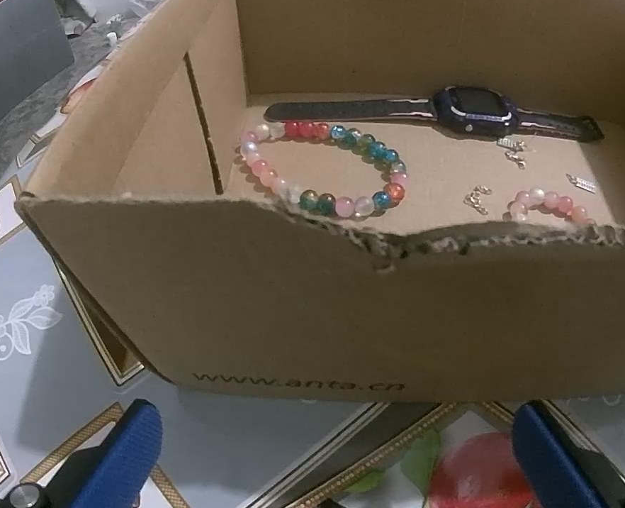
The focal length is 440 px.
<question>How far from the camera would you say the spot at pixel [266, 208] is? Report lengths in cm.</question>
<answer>7.3</answer>
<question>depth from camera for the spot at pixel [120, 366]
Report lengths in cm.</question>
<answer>17.7</answer>
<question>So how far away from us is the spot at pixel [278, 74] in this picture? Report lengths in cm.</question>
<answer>27.7</answer>
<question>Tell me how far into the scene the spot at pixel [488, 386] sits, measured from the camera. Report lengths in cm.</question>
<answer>14.2</answer>
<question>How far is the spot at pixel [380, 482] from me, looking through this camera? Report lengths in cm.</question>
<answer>14.5</answer>
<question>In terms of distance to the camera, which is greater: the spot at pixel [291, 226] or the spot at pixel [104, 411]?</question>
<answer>spot at pixel [104, 411]</answer>
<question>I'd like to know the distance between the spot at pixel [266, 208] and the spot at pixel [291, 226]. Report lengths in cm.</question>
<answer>0.6</answer>
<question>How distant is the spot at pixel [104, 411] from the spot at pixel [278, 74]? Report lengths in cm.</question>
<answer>22.9</answer>
